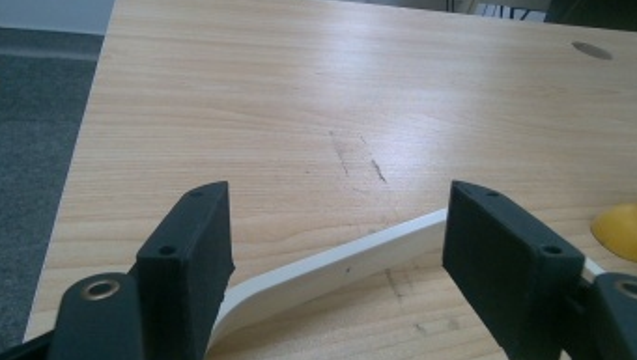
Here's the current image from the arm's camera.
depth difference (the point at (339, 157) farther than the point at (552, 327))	18 cm
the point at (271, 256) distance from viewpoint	18 cm
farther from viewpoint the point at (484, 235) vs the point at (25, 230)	The point at (25, 230)
